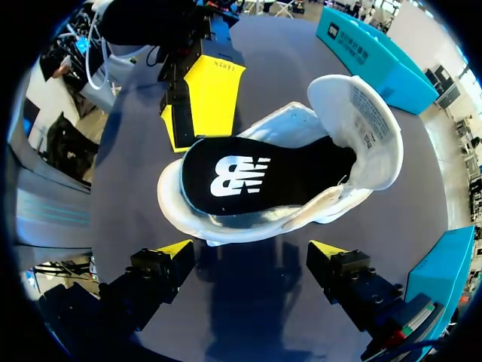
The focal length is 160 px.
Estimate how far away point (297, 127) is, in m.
0.126
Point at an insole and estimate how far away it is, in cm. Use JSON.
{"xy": [233, 175], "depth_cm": 11.6}
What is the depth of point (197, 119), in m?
0.071
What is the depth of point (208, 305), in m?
0.169
